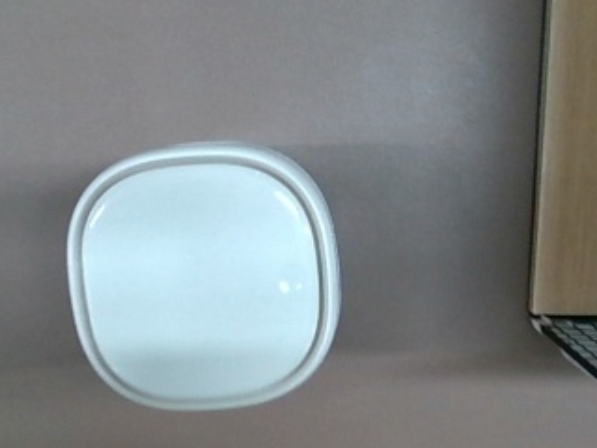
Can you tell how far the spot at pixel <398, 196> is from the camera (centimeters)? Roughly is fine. 48
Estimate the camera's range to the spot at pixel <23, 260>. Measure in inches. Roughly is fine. 19
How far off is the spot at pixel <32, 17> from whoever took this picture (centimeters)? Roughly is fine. 48
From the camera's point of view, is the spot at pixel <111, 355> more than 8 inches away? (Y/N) Y
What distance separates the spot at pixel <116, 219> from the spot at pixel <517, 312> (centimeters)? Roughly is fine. 28
